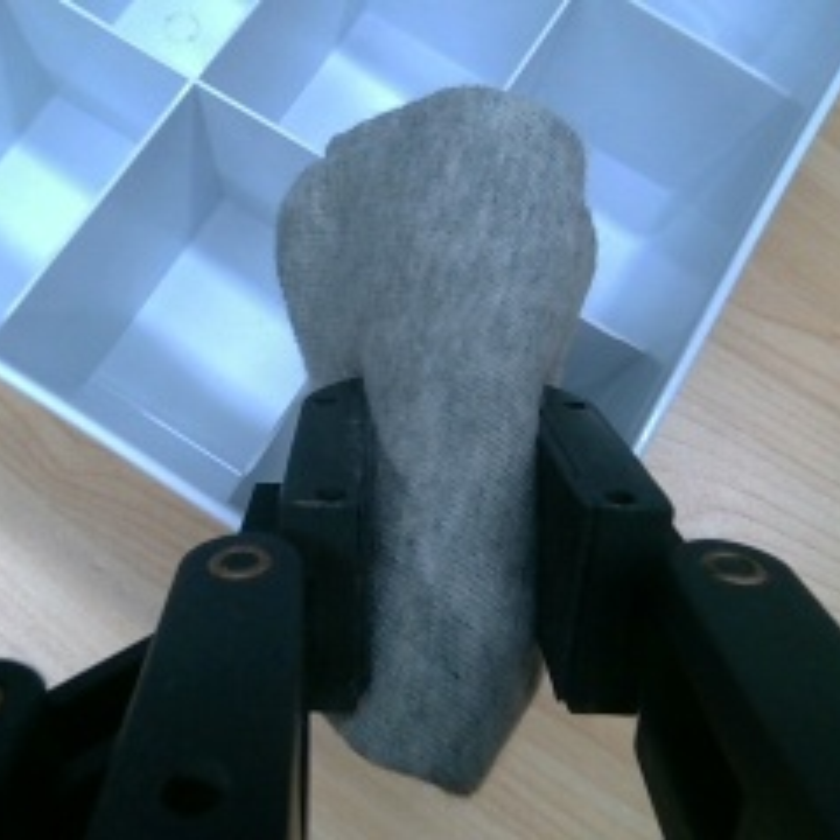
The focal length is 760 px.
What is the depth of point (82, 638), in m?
0.203
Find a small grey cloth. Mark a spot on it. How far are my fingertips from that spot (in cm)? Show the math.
Where the fingertips would meet: at (439, 478), depth ≈ 11.2 cm
Small grey cloth: at (435, 225), depth ≈ 9.2 cm
Forward = object depth − fingertip depth = 9.2 − 11.2 = -2.0 cm
Right of the fingertips ≈ -0.2 cm
Down from the fingertips ≈ -3.2 cm
Distance = √(forward² + right² + down²) = √((-2.0)² + (-0.2)² + (-3.2)²) = 3.8 cm
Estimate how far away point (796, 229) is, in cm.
24.0
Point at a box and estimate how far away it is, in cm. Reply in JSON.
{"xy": [29, 159], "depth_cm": 22.3}
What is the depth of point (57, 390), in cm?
19.7
